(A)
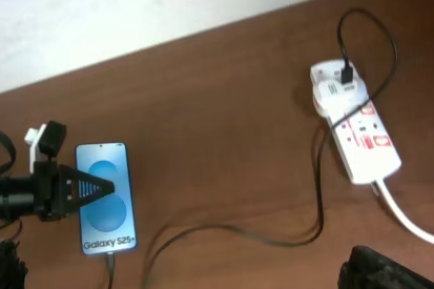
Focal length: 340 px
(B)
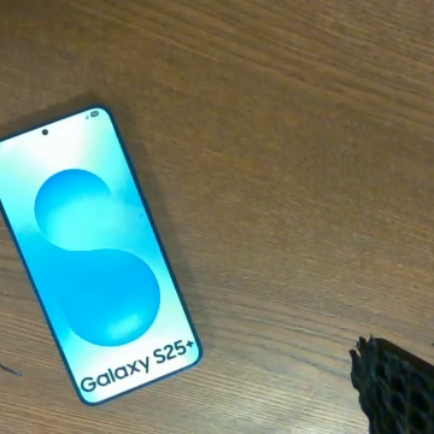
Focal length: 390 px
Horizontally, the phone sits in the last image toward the left.
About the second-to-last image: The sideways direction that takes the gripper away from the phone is right.
